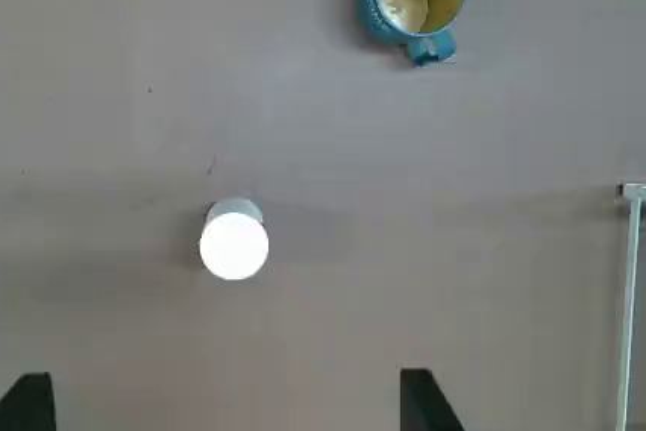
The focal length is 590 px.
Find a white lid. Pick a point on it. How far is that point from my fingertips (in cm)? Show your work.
Where the fingertips would meet: at (232, 373), depth: about 15.6 cm
White lid: at (234, 245), depth: about 48.9 cm
Ahead = object depth - fingertip depth = 48.9 - 15.6 = 33.3 cm
Right of the fingertips: about -1.6 cm
Down from the fingertips: about 0.9 cm
Total distance = sqrt(ahead^2 + right^2 + down^2) = sqrt(33.3^2 + (-1.6)^2 + 0.9^2) = 33.4 cm
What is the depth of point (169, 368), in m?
0.617
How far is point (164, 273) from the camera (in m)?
0.609
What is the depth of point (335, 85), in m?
0.599
